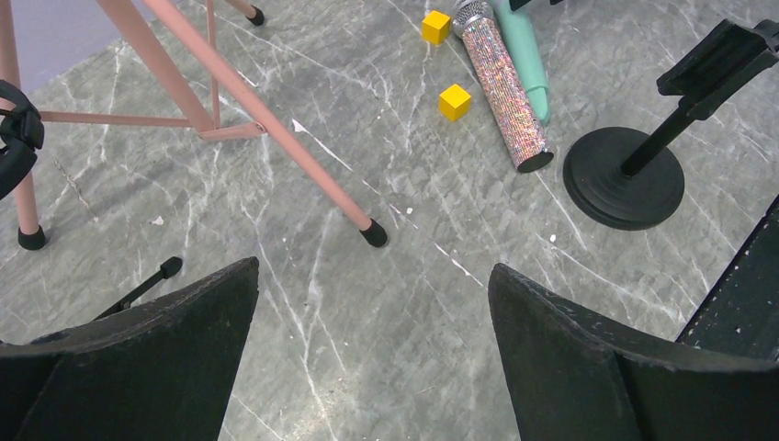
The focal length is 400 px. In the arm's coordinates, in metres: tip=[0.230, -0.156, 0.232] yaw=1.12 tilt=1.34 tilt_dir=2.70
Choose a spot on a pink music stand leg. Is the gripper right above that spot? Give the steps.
Pink music stand leg: at (30, 231)
Spot straight below the gripper: (391, 353)
Error right in the image ≈ -0.348 m
Error up in the image ≈ 0.104 m
Image right, in the arm's axes = (cos(yaw), sin(yaw)) = (cos(1.12), sin(1.12)) = (0.436, 0.900)
Image up, in the arm's axes = (-sin(yaw), cos(yaw)) = (-0.900, 0.436)
Move = error right × image right + error up × image up = -0.348 × (0.436, 0.900) + 0.104 × (-0.900, 0.436) = (-0.245, -0.268) m
Target = tip + move = (0.230, -0.156) + (-0.245, -0.268) = (-0.015, -0.424) m
Distance to move = √((-0.245)² + (-0.268)²) = 0.363 m
Lined up (within 0.02 m)? 0.363 ≥ 0.02, so no
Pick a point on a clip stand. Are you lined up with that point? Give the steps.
Clip stand: at (623, 175)
Spot straight below the gripper: (391, 353)
Error right in the image ≈ 0.230 m
Error up in the image ≈ 0.168 m
Image right, in the arm's axes = (cos(yaw), sin(yaw)) = (cos(1.12), sin(1.12)) = (0.436, 0.900)
Image up, in the arm's axes = (-sin(yaw), cos(yaw)) = (-0.900, 0.436)
Move = error right × image right + error up × image up = 0.230 × (0.436, 0.900) + 0.168 × (-0.900, 0.436) = (-0.051, 0.280) m
Target = tip + move = (0.230, -0.156) + (-0.051, 0.280) = (0.179, 0.124) m
Distance to move = √((-0.051)² + 0.280²) = 0.285 m
Lined up (within 0.02 m)? 0.285 ≥ 0.02, so no
